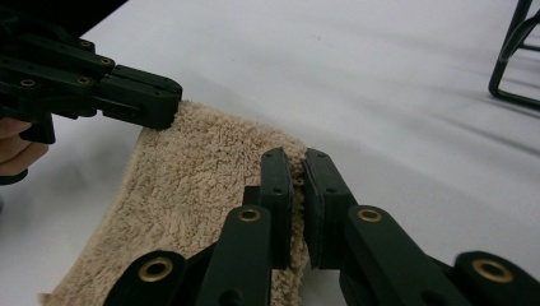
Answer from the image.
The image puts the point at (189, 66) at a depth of 270 millimeters.
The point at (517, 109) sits 139 millimeters from the camera.
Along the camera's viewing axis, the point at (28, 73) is 133 millimeters out.
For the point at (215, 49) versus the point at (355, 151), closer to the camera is the point at (355, 151).
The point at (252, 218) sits 71 millimeters from the camera.
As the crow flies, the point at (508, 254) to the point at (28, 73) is 227 millimeters.
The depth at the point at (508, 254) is 109 millimeters.
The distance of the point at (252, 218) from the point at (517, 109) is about 152 millimeters.
